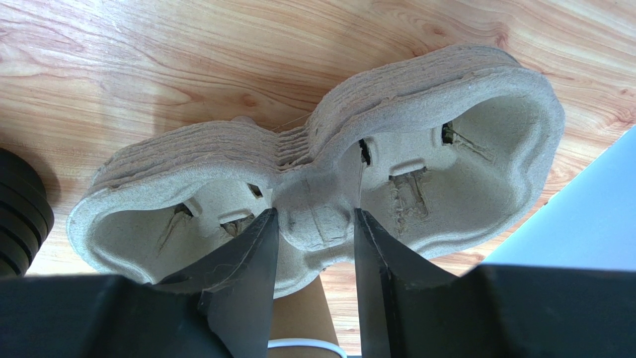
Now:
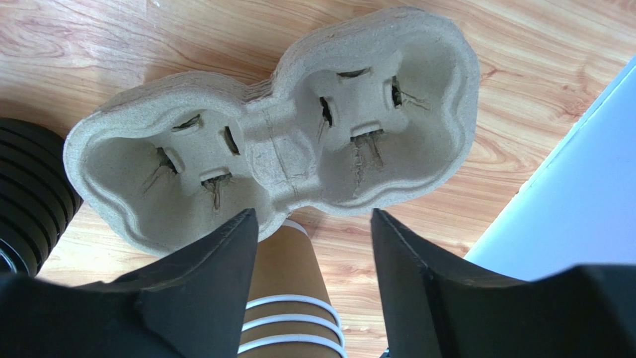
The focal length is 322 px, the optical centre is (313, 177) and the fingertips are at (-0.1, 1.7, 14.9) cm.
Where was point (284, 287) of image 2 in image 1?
[298, 332]
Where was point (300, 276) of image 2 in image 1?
[313, 324]
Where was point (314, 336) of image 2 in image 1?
out of view
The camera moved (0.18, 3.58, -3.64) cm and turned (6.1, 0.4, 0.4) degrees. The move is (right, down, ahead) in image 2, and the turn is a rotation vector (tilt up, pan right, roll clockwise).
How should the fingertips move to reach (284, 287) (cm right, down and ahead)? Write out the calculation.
In image 1: (298, 332)
Lens distortion: small
Without the rotation = (298, 332) rotated by (-6.1, -0.4, -0.4) degrees = (296, 377)
Parallax in y = 377 - 287 = 90 px
Pixels from centre = 377 - 177 = 200 px
Depth = (focal length * move down - pixels from centre * move ahead) / parallax = (322 * 3.58 - 200 * (-3.64)) / 90 = (1152.76 - (-728)) / 90 = 1880.76 / 90 = 20.9 cm
Right of the camera = (x - centre x) * depth / focal length = (284 - 313) * 20.9 / 322 = -1.9 cm
Down from the camera = (y - centre y) * depth / focal length = (287 - 177) * 20.9 / 322 = 7.1 cm
Offset = (right, down, depth) - fingertips = (-1.9, 7.1, 20.9) - (-0.1, 1.7, 14.9) = (-1.8, 5.4, 6.0) cm
Is that point where the fingertips would close? no
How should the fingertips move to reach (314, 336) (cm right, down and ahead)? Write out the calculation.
In image 1: out of view, so can't triangulate
Depth ≈ 19.1 cm
Right of the camera = (x - centre x) * depth / focal length = (314 - 313) * 19.1 / 322 = 0.1 cm
Down from the camera = (y - centre y) * depth / focal length = (336 - 177) * 19.1 / 322 = 9.4 cm
Offset = (right, down, depth) - fingertips = (0.1, 9.4, 19.1) - (-0.1, 1.7, 14.9) = (0.2, 7.7, 4.2) cm
Is that point where the fingertips would close? no
